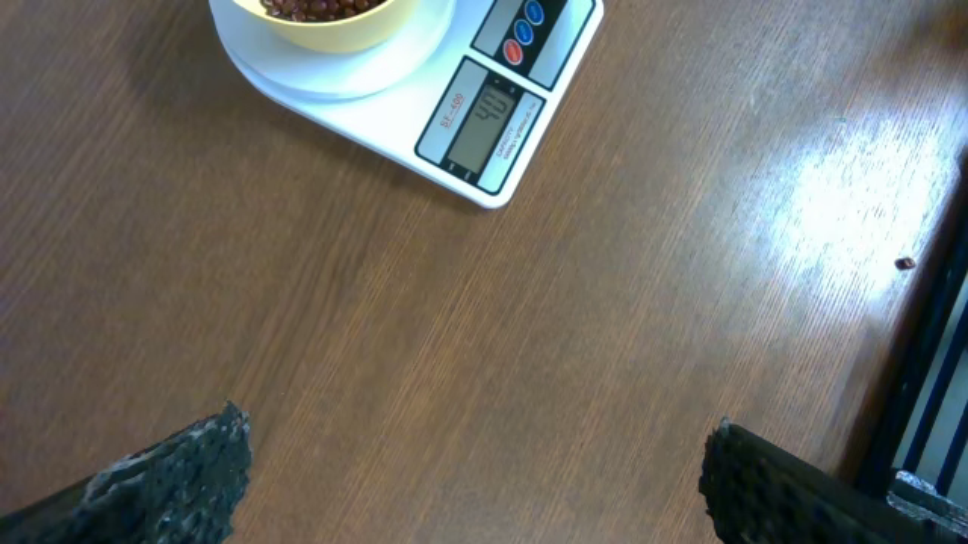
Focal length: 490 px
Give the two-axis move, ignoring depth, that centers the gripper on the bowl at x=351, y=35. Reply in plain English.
To point right at the bowl, I need to shift 66 mm to the left and 71 mm up.
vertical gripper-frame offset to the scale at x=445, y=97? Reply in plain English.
In end-effector coordinates, the vertical delta from the gripper's pointing axis to the scale is 38 mm up.
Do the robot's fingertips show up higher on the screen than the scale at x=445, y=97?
No.
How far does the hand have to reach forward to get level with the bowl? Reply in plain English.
Along the tool axis, the bowl sits beyond the tool tip by 199 mm.
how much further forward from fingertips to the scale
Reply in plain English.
Along the gripper's pointing direction, the scale lies ahead of the fingertips by 233 mm.
